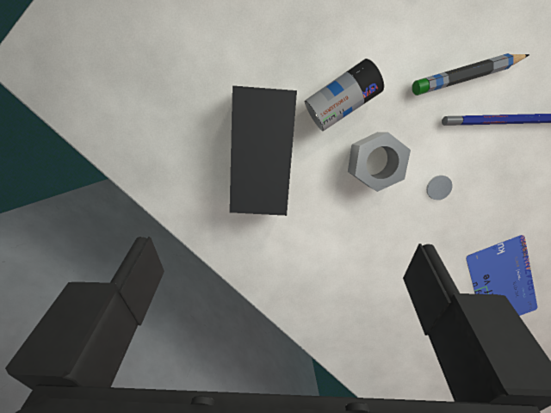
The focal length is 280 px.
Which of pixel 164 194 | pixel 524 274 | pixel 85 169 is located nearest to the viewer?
pixel 164 194

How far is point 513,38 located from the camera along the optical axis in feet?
0.673

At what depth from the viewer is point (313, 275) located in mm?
253

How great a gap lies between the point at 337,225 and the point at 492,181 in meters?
0.135

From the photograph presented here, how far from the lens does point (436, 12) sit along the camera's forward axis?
0.199 meters

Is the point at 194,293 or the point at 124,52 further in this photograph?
the point at 194,293

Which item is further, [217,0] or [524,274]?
[524,274]

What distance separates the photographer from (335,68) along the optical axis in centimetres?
20.7

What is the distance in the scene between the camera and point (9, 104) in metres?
0.984

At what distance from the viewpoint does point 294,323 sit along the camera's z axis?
0.267m

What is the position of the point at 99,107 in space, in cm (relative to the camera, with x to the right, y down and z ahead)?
(-13.3, -7.4, 20.9)

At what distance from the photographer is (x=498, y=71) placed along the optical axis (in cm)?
20.6

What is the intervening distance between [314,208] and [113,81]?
182 millimetres

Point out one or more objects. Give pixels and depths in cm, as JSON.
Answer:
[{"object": "coin", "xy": [439, 188], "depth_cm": 23.3}, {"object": "nut", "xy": [392, 165], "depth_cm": 21.7}, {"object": "battery", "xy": [345, 94], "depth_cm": 18.7}, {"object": "card", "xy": [504, 273], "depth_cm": 25.9}, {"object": "pencil", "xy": [466, 73], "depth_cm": 20.1}, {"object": "block", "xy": [261, 150], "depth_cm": 18.9}]

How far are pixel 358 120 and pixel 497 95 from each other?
0.109m

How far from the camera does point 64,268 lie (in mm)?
428

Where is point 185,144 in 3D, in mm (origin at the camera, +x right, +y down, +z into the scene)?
(-71, -48, 218)

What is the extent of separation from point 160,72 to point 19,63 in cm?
10.0
